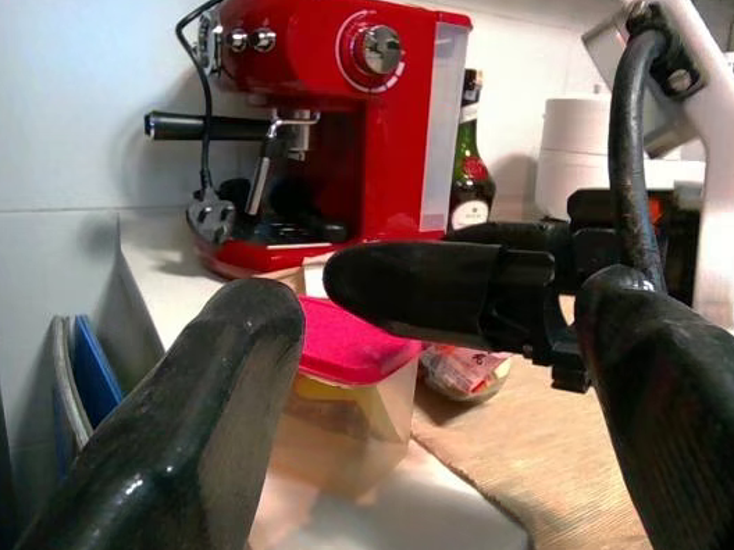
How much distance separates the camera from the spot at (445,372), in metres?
0.322 metres
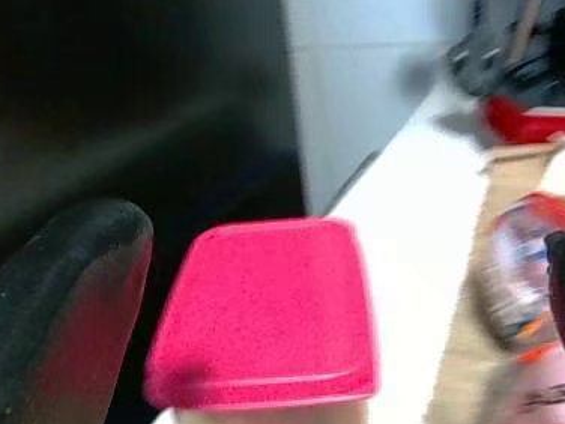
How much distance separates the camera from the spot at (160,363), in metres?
0.163 metres
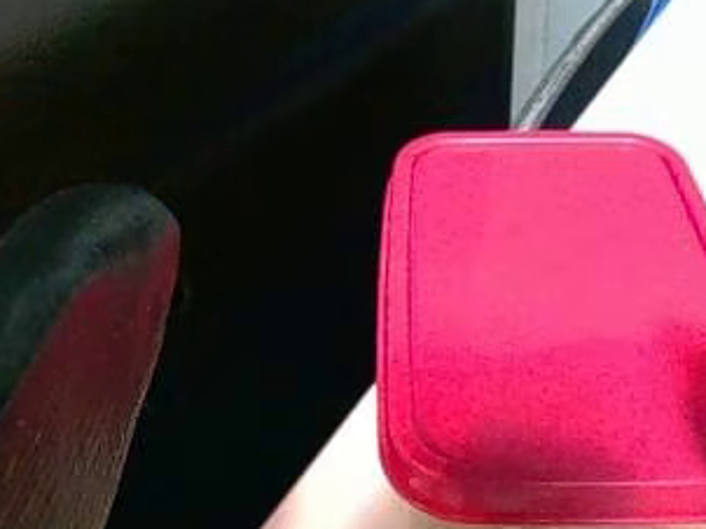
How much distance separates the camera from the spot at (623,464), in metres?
0.129 metres
